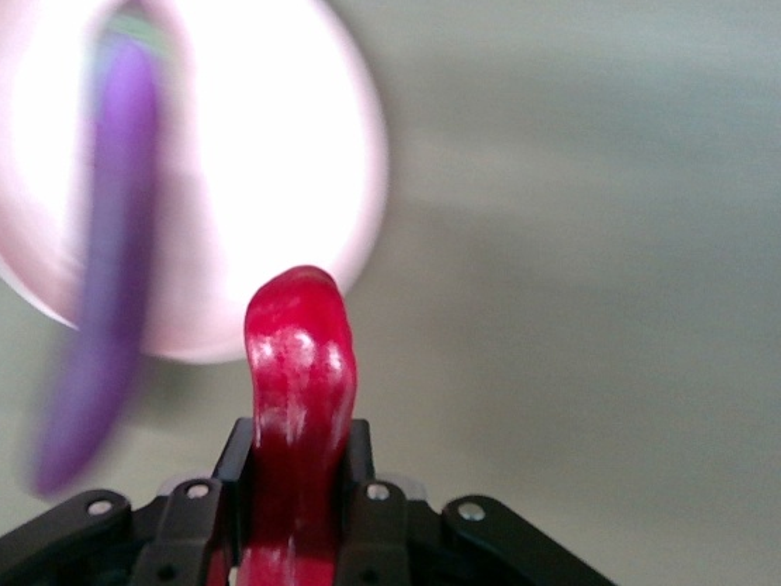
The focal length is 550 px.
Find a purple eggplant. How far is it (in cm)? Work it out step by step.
Location: (104, 289)
Edge pixels: (77, 476), (146, 21)
Apparent size = √((146 − 77)² + (476 − 21)²) = 460 px
Real size ≈ 20.0 cm
Depth = focal length × real size / apparent size = 550 × 20.0 / 460 = 23.9 cm
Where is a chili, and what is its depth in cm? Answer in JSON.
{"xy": [297, 372], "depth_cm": 12.6}
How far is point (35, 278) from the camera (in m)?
0.272
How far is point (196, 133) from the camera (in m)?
0.248
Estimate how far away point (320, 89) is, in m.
0.227
